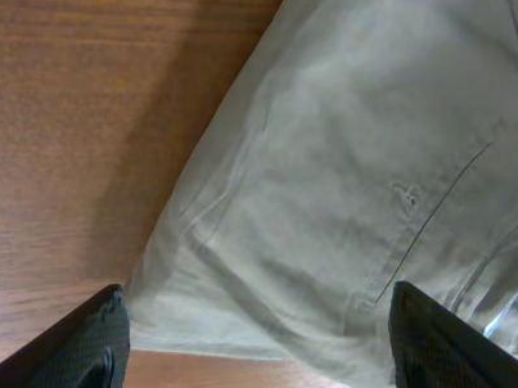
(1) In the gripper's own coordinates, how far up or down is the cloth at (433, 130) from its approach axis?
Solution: Move 28 mm down.
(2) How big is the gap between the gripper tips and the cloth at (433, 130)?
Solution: It measures 207 mm.
